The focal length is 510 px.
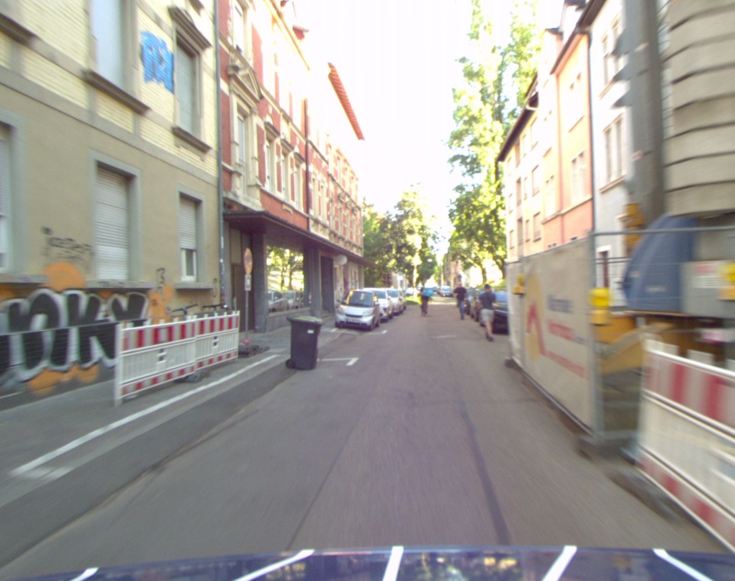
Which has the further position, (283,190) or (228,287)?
(283,190)

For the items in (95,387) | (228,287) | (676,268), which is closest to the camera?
(676,268)

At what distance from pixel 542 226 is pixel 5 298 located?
2625 centimetres

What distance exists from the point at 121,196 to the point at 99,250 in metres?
1.26

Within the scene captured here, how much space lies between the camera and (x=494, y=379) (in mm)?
9120

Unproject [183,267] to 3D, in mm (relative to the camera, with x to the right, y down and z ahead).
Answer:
(-4331, -556, 12452)

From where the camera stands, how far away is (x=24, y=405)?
7.17 m

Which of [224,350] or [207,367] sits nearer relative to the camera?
[207,367]

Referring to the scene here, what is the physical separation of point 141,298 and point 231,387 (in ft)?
9.10

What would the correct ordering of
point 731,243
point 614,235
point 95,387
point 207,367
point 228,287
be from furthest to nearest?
point 614,235, point 228,287, point 207,367, point 95,387, point 731,243

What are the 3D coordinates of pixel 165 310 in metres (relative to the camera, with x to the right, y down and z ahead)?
(-4.25, 0.42, 11.15)

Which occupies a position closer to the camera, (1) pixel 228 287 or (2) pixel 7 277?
(2) pixel 7 277

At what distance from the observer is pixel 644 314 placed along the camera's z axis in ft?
21.5

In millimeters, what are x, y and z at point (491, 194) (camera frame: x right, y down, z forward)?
(11813, -8885, 46963)

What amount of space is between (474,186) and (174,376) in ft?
157

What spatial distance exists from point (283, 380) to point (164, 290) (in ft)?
11.4

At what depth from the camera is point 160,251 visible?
1099cm

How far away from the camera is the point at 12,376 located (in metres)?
6.98

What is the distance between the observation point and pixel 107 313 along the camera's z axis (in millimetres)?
9177

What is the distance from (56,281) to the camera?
8.02 metres

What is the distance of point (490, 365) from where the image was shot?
1066 cm

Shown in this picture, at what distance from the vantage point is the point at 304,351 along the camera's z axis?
1033 cm

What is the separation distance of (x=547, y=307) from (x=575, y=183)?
17946mm
